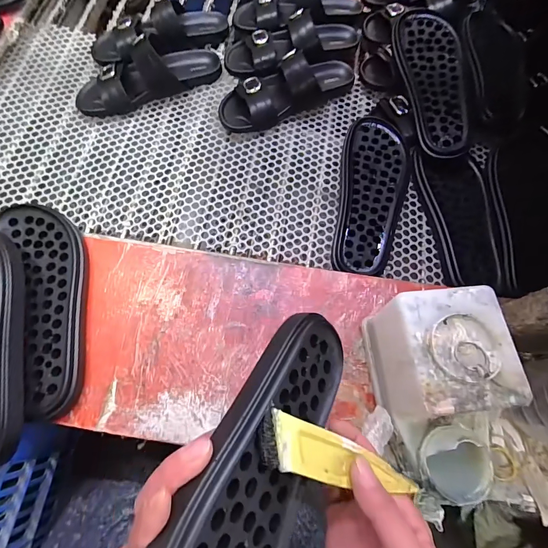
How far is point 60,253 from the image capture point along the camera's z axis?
0.44m

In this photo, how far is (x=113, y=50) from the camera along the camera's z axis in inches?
24.30

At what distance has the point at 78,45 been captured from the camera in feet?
2.17

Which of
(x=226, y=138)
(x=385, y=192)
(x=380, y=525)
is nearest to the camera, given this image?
(x=380, y=525)

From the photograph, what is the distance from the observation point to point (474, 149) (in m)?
0.60

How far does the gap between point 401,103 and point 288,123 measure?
19.5 cm

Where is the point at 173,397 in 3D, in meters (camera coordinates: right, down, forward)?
(-0.117, 0.144, 0.400)

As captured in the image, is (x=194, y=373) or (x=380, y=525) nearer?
(x=380, y=525)

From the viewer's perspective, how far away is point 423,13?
591mm

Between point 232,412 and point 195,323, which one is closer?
point 232,412

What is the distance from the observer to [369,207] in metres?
0.52

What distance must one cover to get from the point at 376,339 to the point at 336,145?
360 millimetres

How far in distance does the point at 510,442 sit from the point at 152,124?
700 millimetres

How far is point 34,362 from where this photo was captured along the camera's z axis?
0.39 metres

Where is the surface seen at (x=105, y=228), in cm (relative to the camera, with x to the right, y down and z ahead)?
(-26.2, -7.1, 53.3)

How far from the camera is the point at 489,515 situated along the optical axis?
0.91 metres

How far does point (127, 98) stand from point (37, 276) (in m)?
0.35

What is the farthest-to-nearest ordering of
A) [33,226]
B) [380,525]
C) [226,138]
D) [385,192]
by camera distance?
1. [226,138]
2. [385,192]
3. [33,226]
4. [380,525]

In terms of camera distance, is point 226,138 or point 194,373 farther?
point 226,138

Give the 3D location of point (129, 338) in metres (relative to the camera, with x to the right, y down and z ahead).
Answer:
(-0.178, 0.079, 0.422)

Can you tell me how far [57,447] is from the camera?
518 mm

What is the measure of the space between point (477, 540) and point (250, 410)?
1.04 m

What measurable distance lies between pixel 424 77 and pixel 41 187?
2.133ft
